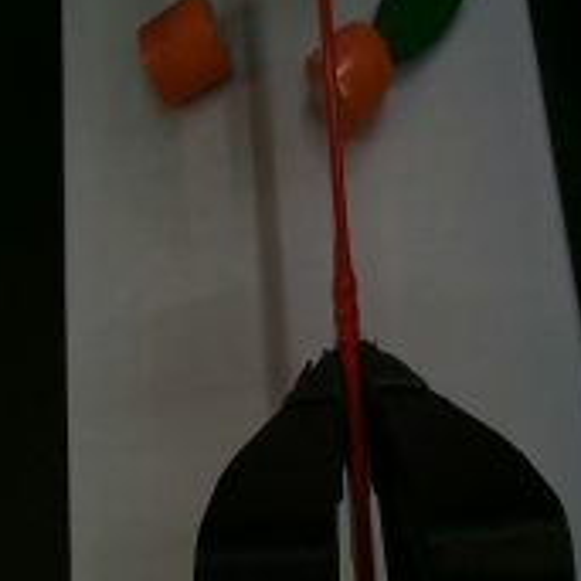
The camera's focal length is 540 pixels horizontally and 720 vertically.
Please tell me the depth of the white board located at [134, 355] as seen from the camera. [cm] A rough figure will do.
Approximately 30 cm.
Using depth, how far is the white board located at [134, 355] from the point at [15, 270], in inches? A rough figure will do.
About 4 in apart.
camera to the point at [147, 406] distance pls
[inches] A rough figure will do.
About 11 in.
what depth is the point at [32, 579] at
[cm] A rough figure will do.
Its depth is about 29 cm.
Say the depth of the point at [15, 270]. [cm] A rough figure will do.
I'd estimate 33 cm.
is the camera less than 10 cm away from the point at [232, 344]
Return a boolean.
False
